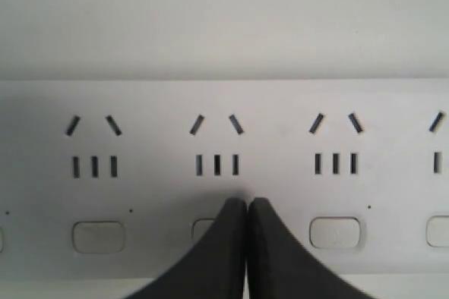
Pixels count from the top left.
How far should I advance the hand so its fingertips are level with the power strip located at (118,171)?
2.4 cm
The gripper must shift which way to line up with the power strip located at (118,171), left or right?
Left
